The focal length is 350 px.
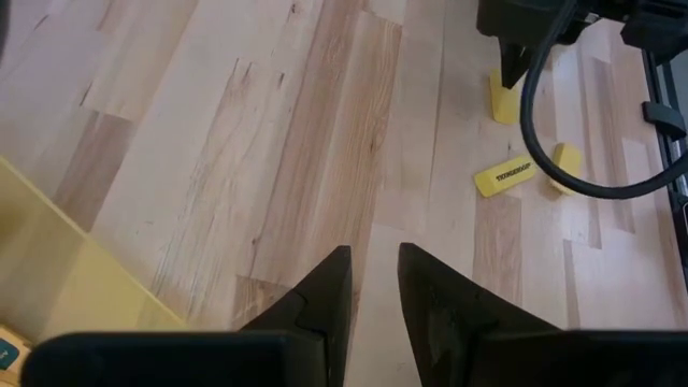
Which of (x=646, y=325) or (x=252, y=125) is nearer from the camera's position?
(x=252, y=125)

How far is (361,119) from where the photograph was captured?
292 mm

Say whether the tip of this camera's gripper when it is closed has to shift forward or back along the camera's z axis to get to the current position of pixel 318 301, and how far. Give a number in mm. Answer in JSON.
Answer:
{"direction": "back", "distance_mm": 41}

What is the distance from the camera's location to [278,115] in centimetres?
27.2

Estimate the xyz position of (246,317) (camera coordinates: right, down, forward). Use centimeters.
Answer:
(-6.3, 7.7, 22.0)

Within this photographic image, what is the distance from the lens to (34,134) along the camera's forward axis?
0.22 metres

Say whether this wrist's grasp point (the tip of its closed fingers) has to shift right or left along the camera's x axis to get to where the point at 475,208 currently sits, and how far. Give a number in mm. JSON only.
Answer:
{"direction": "right", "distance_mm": 100}

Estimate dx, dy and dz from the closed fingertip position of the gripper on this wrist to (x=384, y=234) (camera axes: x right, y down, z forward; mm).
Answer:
(19, 10, 154)

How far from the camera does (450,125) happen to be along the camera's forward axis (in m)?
0.32

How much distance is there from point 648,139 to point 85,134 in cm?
54.0

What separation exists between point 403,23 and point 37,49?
29.7 centimetres

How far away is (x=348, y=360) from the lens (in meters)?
0.23

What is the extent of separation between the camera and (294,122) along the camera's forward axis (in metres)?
0.27

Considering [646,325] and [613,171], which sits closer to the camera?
[646,325]

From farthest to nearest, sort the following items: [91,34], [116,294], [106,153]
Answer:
[91,34] → [106,153] → [116,294]

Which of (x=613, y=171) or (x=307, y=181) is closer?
(x=307, y=181)

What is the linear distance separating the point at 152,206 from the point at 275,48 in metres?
0.16

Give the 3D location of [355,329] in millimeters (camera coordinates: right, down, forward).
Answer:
(6, 90, 236)

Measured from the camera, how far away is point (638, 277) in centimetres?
32.0

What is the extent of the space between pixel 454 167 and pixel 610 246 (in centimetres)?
17.1

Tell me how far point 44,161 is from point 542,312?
1.222 ft

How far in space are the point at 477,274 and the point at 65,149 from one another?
304 mm

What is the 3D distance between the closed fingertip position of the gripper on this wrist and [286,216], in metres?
0.15

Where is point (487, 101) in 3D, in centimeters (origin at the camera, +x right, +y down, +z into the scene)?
(13.8, -9.3, 33.9)

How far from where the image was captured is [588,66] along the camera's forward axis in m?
0.40

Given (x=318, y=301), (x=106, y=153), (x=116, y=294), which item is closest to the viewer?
(x=318, y=301)

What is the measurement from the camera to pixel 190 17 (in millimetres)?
278
